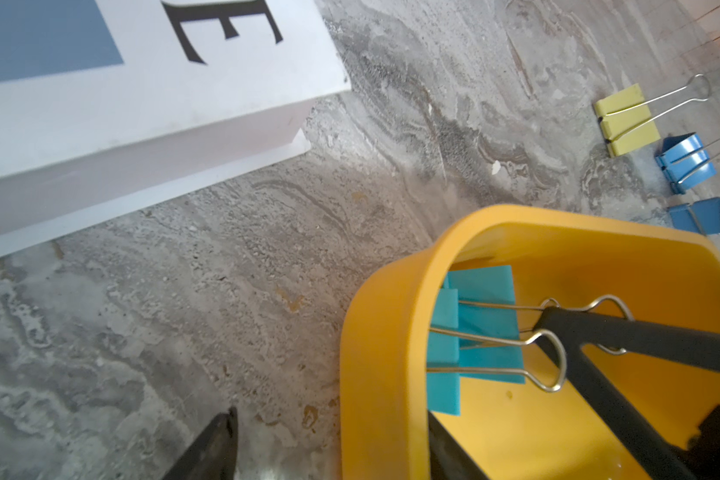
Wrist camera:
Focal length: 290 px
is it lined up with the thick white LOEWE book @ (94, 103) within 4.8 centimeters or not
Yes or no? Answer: No
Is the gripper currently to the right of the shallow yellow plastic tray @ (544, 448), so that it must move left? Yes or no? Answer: No
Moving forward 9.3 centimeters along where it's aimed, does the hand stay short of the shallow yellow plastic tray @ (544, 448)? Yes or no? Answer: No
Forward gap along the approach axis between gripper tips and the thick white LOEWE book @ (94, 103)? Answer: Roughly 15 millimeters ahead of the tips.
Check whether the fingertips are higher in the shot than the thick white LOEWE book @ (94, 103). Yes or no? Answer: No.
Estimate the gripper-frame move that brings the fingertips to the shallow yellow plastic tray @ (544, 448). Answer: Go 130 millimeters to the right, 85 millimeters down and 41 millimeters forward.
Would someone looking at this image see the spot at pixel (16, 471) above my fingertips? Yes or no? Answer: No.
